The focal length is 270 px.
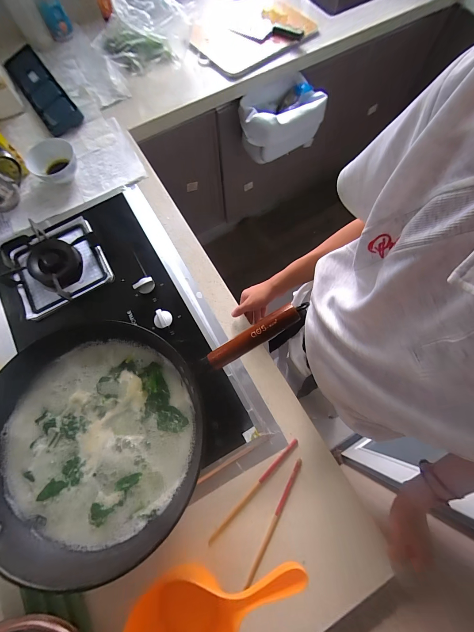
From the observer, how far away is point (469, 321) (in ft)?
0.67

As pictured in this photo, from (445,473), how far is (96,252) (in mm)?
823

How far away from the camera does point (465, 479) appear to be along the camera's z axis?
402 millimetres

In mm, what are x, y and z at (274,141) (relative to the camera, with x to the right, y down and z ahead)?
(132, -616, 939)

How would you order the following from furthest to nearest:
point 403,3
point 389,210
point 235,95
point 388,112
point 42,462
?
point 388,112 → point 403,3 → point 235,95 → point 42,462 → point 389,210

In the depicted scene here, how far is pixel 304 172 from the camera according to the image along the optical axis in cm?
153.1

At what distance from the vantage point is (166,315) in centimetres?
58.4

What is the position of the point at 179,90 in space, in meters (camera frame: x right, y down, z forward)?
(-0.184, -0.724, 0.857)

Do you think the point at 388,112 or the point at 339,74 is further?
the point at 388,112

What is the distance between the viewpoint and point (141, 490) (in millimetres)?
408

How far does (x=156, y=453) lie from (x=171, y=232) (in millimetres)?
512

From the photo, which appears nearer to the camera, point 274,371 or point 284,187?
point 274,371

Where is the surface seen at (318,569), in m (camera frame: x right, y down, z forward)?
(0.143, 0.447, 0.470)

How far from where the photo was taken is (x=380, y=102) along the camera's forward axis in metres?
1.36

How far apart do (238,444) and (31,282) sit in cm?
60.5

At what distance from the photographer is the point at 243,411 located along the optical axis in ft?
1.80

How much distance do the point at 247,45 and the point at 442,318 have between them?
1197mm

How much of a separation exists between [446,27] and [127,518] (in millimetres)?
2047

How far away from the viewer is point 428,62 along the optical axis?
1.29 m

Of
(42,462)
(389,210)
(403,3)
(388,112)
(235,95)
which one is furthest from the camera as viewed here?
(388,112)

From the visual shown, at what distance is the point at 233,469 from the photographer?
0.52m

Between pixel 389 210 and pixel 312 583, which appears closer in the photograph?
pixel 389 210

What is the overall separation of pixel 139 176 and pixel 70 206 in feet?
0.67
